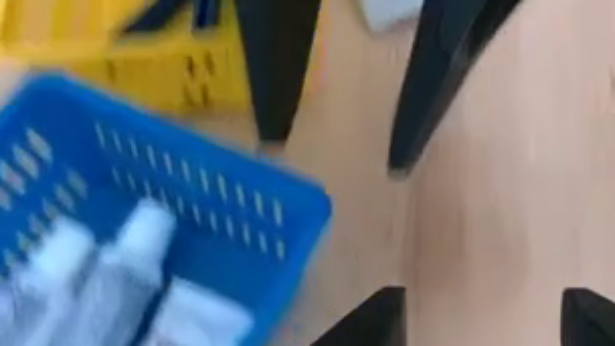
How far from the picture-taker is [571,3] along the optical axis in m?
0.31

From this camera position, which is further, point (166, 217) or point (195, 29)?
point (195, 29)

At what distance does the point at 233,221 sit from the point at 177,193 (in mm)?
23

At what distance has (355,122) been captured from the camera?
0.29 m

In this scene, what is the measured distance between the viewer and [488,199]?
0.858ft

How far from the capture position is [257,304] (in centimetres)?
24.6

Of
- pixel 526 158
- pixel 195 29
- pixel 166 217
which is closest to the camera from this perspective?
pixel 166 217

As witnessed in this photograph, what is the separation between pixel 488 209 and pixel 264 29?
4.77 inches

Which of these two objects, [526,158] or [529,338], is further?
[526,158]

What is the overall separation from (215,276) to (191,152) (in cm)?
5.5

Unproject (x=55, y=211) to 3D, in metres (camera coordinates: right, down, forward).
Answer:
(-0.090, 0.014, 0.258)

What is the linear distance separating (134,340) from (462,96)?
0.17 metres

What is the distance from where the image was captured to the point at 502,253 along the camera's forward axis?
0.25 meters

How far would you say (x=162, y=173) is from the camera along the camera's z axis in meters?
0.24

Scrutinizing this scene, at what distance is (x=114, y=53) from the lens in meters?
0.24

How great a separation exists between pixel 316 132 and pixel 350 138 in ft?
0.05

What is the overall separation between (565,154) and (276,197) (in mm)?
132

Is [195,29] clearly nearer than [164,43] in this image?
No

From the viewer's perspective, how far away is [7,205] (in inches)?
9.42

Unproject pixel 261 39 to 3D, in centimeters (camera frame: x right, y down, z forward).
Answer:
(-1.2, -3.8, 19.5)

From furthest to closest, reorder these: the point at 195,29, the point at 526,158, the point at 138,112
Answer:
the point at 195,29 → the point at 526,158 → the point at 138,112

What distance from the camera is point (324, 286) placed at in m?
0.25

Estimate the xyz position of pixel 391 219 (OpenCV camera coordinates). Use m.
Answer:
(0.034, 0.019, 0.262)
